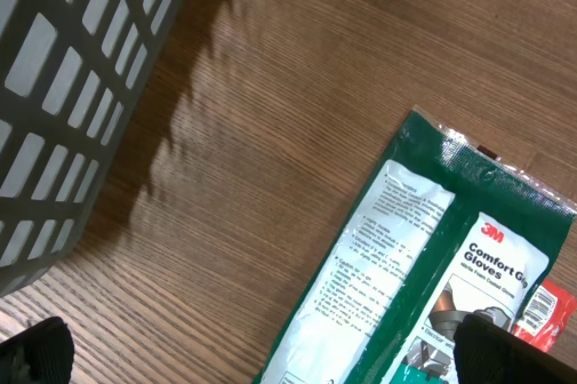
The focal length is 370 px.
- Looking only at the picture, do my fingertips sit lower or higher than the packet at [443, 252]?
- In the picture, the fingertips appear lower than the packet at [443, 252].
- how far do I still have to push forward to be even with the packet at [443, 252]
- About 137 mm along the axis.
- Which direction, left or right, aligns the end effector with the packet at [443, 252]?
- Right, as far as I can tell.
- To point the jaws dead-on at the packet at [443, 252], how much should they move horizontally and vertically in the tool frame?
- Shift 119 mm right and 63 mm down.
